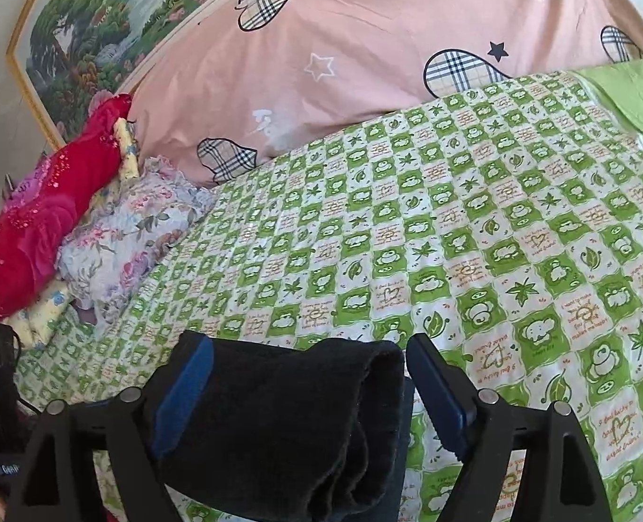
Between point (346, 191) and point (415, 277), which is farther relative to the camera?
point (346, 191)

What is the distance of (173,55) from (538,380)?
0.885 metres

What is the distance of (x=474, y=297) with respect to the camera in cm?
22.6

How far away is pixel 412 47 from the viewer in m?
0.415

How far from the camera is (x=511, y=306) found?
0.197 meters

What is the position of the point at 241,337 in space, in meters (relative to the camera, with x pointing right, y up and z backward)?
(-0.095, -0.092, -0.330)

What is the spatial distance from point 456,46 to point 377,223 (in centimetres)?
40.4

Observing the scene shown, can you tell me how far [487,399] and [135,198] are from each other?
0.769 meters

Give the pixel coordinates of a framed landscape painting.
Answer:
(100, 19)

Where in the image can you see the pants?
[284,433]

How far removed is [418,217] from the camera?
13.75 inches

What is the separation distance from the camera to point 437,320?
235 millimetres

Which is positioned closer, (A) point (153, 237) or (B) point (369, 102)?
(B) point (369, 102)

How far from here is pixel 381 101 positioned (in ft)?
1.606

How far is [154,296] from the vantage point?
1.606ft

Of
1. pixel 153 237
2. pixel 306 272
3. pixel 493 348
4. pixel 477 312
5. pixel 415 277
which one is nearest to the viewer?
pixel 493 348

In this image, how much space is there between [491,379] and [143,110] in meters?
0.868

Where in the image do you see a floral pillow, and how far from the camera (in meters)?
(133,231), 0.573 meters

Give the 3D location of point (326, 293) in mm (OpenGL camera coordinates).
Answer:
(6, -37, -323)

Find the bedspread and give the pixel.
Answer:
(500, 231)

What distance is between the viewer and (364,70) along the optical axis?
459 millimetres

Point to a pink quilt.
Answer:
(359,42)
